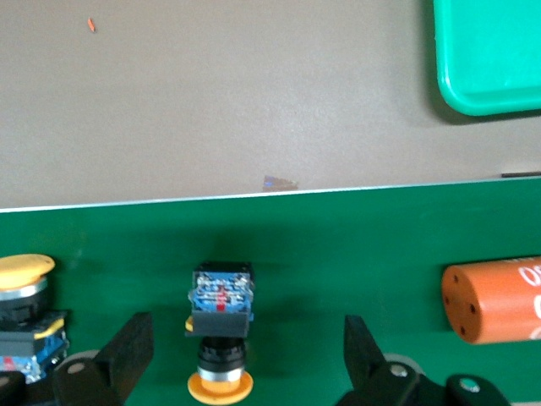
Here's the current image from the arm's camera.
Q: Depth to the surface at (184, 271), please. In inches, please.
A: 8.1 in.
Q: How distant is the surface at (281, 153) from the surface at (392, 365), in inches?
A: 7.8 in.
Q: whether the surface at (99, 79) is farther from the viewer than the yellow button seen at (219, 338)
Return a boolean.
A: True
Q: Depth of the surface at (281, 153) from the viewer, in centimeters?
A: 27.6 cm.
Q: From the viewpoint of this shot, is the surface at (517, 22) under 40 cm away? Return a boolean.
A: True
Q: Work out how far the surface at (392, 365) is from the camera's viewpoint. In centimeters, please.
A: 10.6 cm.
